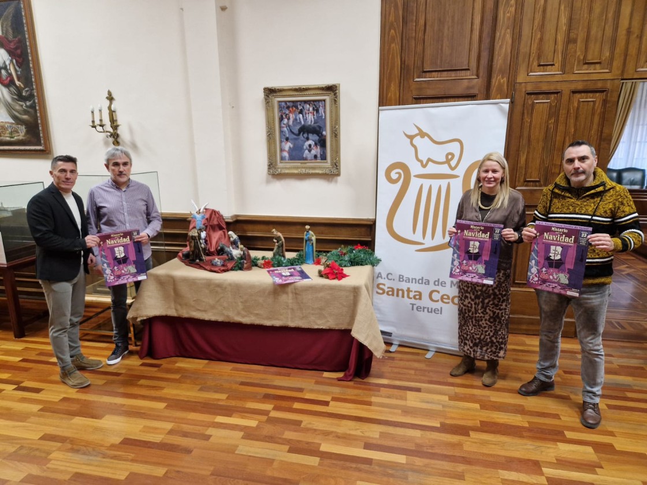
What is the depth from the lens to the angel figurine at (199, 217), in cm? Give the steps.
Edges: (206, 203), (201, 229)
Real span parallel to the image plane ≈ 20.8 cm
Span in pixels = √((206 - 201)² + (229 - 203)²) = 26 px
Focal length ≈ 380 px
Distance from the camera = focal length · real span / span in pixels = 380 · 20.8 / 26 = 304.0 cm
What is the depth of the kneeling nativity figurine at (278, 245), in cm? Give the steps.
Edges: (274, 228), (275, 257)
Real span parallel to the image plane ≈ 23.1 cm
Span in pixels = √((275 - 274)² + (257 - 228)²) = 29 px
Distance from the camera = focal length · real span / span in pixels = 380 · 23.1 / 29 = 302.7 cm
